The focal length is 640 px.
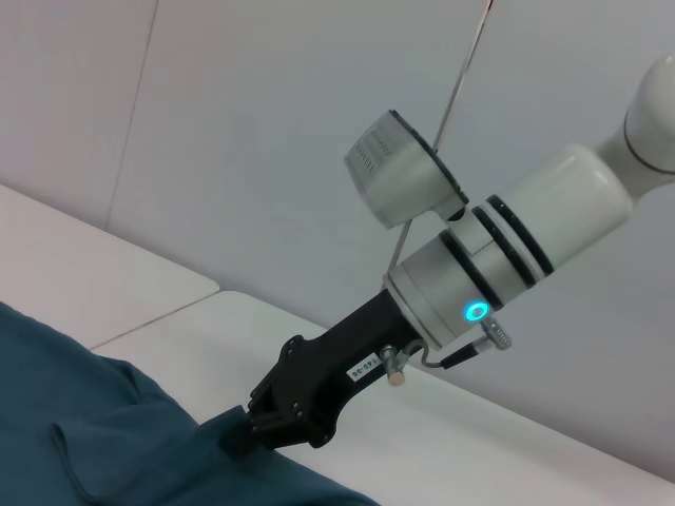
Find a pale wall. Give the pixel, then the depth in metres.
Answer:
[263, 127], 0.781 metres

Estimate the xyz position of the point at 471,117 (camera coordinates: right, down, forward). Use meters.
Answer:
(0.154, -0.152, 0.701)

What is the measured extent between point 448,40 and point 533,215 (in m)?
0.352

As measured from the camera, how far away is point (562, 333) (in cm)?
71.7

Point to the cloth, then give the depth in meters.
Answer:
(95, 442), 0.446 meters

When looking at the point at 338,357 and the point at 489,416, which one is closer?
the point at 338,357

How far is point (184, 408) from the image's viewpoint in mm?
537

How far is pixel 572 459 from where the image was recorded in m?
0.672

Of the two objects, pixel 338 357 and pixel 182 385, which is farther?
pixel 182 385

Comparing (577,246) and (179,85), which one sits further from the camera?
(179,85)

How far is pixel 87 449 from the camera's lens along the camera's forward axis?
43.7cm

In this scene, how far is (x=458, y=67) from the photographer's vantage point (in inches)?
27.35

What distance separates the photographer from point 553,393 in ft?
2.403

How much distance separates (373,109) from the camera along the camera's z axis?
2.403 ft

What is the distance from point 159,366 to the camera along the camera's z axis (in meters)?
0.589

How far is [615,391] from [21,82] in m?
0.838

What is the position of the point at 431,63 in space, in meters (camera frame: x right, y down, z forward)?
(0.110, -0.211, 0.703)

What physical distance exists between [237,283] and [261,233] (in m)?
0.075

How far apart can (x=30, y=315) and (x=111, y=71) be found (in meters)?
0.373
